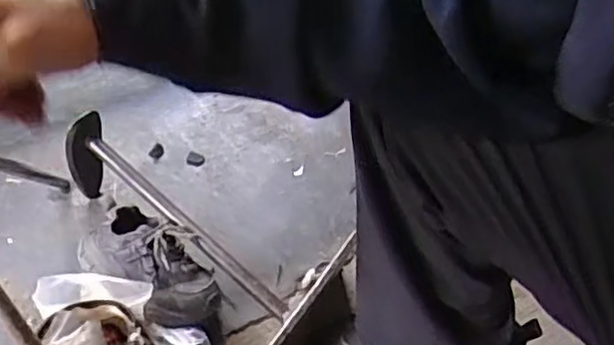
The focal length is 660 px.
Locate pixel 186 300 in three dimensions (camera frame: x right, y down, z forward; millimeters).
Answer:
(-141, 151, 772)

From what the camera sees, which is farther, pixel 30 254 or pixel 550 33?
pixel 30 254

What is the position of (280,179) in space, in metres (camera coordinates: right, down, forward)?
(-0.038, 0.011, 0.952)

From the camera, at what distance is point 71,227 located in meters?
0.909

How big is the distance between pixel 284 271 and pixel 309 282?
0.039 metres

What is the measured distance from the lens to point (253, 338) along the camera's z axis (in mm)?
803

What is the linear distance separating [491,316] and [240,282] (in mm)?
307

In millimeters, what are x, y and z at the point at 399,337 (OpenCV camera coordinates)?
(95, 171, 680)

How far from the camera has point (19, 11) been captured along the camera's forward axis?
35.2 cm

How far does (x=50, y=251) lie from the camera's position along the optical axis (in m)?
0.880

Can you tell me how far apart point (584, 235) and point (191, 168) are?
2.074 ft

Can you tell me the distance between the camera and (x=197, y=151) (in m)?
0.978

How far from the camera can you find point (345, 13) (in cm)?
40.0

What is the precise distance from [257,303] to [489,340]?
0.292m

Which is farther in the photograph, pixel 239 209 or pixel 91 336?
pixel 239 209

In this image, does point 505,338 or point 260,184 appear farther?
point 260,184

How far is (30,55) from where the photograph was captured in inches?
14.01

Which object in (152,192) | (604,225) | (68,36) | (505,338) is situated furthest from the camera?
(152,192)

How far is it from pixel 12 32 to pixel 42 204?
0.616 meters

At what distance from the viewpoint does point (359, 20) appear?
40.1 cm

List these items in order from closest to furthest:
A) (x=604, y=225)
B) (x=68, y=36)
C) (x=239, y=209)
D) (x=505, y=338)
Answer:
(x=68, y=36), (x=604, y=225), (x=505, y=338), (x=239, y=209)

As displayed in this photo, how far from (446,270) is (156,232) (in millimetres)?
349

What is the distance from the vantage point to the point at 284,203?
92.2cm
